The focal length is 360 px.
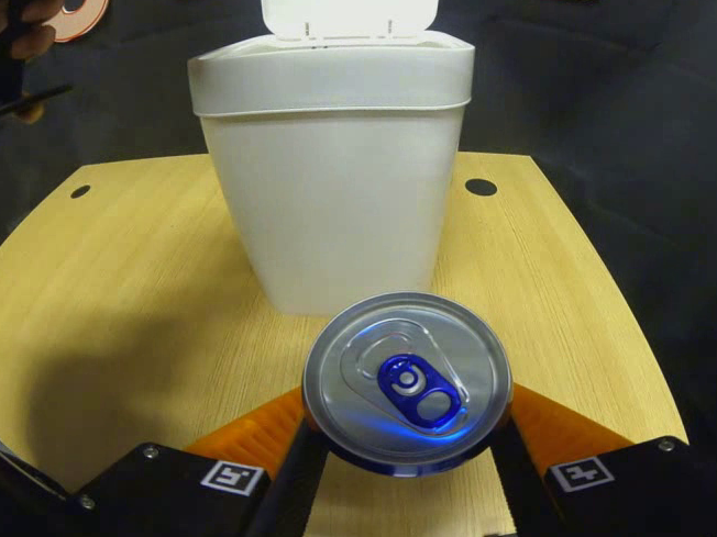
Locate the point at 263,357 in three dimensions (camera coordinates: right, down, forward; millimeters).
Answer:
(-92, 97, 321)

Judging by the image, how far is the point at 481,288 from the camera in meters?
0.369

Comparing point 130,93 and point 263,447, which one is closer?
point 263,447

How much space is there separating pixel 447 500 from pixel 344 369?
0.213m

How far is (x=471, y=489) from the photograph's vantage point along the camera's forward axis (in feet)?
0.708

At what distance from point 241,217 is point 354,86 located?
155 millimetres

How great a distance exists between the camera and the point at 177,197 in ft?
1.760

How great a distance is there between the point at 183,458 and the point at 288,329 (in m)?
0.271

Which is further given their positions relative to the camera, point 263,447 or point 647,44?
point 647,44

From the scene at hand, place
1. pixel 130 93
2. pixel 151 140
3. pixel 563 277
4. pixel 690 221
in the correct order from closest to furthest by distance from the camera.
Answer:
pixel 563 277
pixel 690 221
pixel 130 93
pixel 151 140

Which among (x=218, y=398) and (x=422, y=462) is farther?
(x=218, y=398)

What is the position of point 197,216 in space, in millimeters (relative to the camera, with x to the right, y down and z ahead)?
(-246, -82, 492)

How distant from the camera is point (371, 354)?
0.340ft

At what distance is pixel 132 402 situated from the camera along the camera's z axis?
27.4 cm

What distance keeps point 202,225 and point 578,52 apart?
64.8 cm

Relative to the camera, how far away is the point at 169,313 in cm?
36.1

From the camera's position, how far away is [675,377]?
54.8 cm

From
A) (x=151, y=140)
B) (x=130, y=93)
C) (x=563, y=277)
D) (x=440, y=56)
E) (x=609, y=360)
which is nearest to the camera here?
(x=440, y=56)

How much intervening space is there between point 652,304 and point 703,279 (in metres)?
0.143

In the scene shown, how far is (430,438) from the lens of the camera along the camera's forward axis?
0.093 meters

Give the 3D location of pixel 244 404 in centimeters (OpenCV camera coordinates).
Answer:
(-10.4, 13.9, 28.4)

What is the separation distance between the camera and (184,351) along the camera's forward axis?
32.4 centimetres

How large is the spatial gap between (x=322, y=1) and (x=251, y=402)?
445 mm
